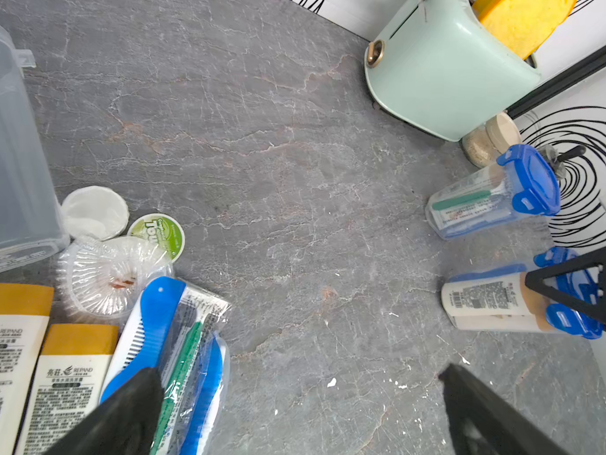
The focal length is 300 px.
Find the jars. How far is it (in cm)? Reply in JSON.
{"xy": [489, 139], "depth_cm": 55.1}
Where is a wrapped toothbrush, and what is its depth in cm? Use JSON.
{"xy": [191, 349], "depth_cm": 22.9}
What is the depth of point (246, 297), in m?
0.286
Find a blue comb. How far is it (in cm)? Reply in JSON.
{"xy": [150, 318], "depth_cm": 22.3}
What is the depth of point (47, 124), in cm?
25.2
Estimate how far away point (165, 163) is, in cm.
29.0
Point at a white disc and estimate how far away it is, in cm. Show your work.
Position in the image: (94, 212)
Opposite edges: (94, 185), (94, 238)
Apparent span = 238 - 185 = 53 px
Physical span ≈ 4.2 cm
Distance from the camera = focal length · physical span / apparent span = 300 · 4.2 / 53 = 23.8 cm
